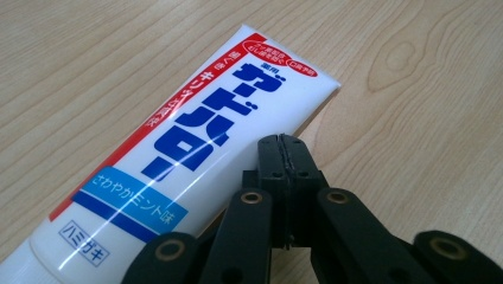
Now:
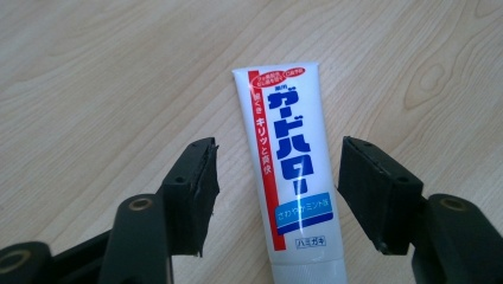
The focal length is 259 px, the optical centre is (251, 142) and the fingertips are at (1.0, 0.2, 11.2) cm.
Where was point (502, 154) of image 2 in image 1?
[496, 151]
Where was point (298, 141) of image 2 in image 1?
[220, 125]
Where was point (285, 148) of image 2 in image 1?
[196, 118]
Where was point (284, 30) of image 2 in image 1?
out of view
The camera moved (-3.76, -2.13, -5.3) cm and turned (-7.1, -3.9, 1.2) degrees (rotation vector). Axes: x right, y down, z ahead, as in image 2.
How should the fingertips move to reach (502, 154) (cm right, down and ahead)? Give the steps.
Match in image 1: (496, 151)
Lens distortion: small
With the camera's turn undone = (496, 151) rotated by (7.1, 3.9, -1.2) degrees = (533, 113)
Shift in y = 113 - 154 = -41 px
Pixels from centre = 113 - 142 = -29 px
Depth = (focal length * move down - pixels from centre * move ahead) / shift = (259 * (-2.13) - (-29) * (-5.3)) / (-41) = (-551.67 - 153.7) / (-41) = -705.37 / (-41) = 17.2 cm
Right of the camera = (x - centre x) * depth / focal length = (502 - 251) * 17.2 / 259 = 16.7 cm
Down from the camera = (y - centre y) * depth / focal length = (154 - 142) * 17.2 / 259 = 0.8 cm
From the fingertips = (right, down, depth) - fingertips = (16.7, 0.8, 17.2) - (1.0, 0.2, 11.2) = (15.7, 0.6, 6.0) cm
Between the fingers? no
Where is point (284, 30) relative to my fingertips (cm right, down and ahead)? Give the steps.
Match in image 1: out of view, so can't triangulate
Depth: about 19.9 cm
Right of the camera = (x - centre x) * depth / focal length = (284 - 251) * 19.9 / 259 = 2.5 cm
Down from the camera = (y - centre y) * depth / focal length = (30 - 142) * 19.9 / 259 = -8.6 cm
From the fingertips = (right, down, depth) - fingertips = (2.5, -8.6, 19.9) - (1.0, 0.2, 11.2) = (1.5, -8.8, 8.7) cm
Between the fingers? no
